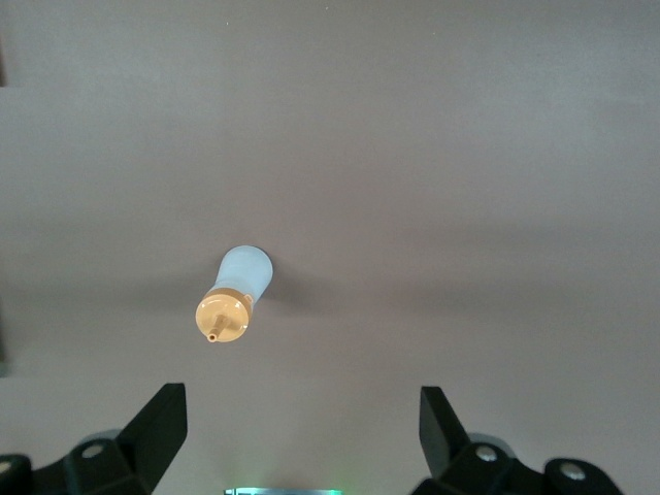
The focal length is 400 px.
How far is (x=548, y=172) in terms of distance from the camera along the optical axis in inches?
20.47

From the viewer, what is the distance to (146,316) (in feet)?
1.865

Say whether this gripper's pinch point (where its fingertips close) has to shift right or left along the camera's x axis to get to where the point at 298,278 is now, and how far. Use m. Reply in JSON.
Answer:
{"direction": "left", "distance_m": 0.036}

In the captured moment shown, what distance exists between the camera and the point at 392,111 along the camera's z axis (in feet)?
1.629

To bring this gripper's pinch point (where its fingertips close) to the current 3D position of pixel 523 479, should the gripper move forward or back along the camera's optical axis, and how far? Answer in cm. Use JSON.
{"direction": "back", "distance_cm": 6.3}

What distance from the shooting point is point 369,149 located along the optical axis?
1.668 ft

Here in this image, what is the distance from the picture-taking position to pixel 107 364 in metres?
0.589

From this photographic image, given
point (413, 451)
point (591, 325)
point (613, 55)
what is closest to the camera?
point (613, 55)

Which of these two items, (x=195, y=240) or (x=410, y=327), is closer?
(x=195, y=240)

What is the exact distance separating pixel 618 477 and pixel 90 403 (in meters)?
0.860

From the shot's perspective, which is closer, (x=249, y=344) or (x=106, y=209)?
(x=106, y=209)

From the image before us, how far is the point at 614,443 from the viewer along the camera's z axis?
639mm

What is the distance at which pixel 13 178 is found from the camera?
514mm

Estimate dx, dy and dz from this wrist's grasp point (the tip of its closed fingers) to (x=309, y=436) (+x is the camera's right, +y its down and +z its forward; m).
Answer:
(-0.025, 0.237, 0.464)

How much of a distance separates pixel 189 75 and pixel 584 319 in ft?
2.079

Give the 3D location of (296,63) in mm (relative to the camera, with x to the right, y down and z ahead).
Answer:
(-44, -225, 480)

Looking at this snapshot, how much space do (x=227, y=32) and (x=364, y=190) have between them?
9.89 inches

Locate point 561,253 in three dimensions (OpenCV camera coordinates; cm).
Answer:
(31.8, 0.5, 55.0)

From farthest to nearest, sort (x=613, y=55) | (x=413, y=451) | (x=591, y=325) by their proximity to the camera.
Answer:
(x=413, y=451), (x=591, y=325), (x=613, y=55)

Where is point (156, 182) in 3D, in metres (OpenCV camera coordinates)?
(-0.229, -0.088, 0.517)

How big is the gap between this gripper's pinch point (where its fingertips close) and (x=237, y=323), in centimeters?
24.8

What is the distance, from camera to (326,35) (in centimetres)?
47.3

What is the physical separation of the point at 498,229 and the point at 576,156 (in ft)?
0.441

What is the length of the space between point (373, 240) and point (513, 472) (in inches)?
17.57

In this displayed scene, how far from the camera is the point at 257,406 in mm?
612

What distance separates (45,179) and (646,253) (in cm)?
81.8

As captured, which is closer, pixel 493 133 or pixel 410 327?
pixel 493 133
